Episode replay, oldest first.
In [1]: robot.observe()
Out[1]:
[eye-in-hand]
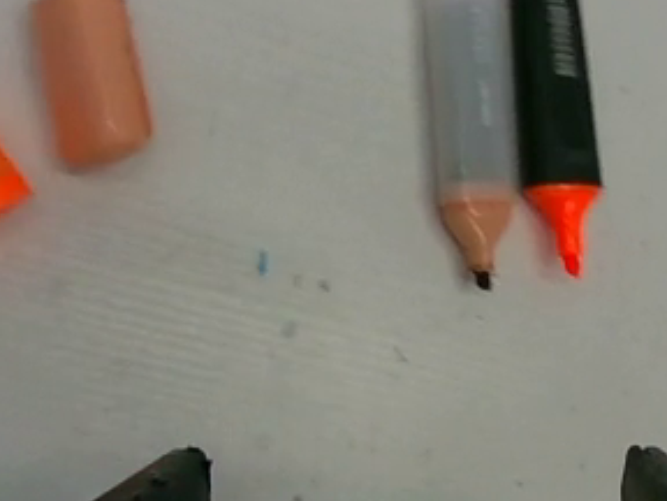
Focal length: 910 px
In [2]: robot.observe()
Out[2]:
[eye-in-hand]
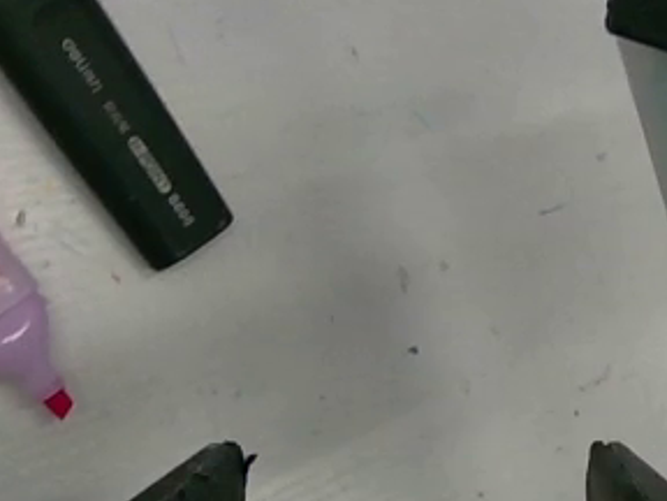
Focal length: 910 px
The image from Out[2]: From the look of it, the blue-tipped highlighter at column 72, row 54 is 8.3 in from the camera.
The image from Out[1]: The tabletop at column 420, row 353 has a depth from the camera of 10.3 in.
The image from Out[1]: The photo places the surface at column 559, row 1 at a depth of 11.0 in.
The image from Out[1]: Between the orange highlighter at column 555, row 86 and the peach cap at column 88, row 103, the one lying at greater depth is the orange highlighter.
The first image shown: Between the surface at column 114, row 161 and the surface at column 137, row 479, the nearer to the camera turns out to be the surface at column 137, row 479.
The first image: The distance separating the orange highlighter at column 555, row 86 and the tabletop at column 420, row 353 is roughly 3.6 in.
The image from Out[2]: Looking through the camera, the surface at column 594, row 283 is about 11.7 in away.
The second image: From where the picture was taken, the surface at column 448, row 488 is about 10.1 in away.
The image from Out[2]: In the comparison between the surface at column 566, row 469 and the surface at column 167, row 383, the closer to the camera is the surface at column 167, row 383.
